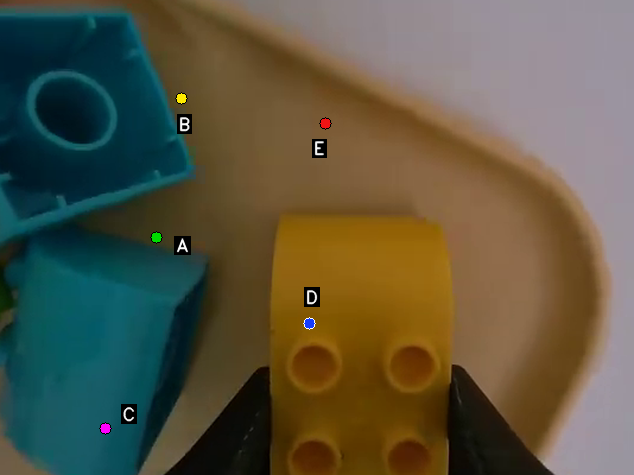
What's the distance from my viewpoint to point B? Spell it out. four inches
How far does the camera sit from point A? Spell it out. four inches
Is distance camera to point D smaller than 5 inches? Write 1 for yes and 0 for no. 1
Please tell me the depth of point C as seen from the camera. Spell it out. three inches
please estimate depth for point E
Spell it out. four inches
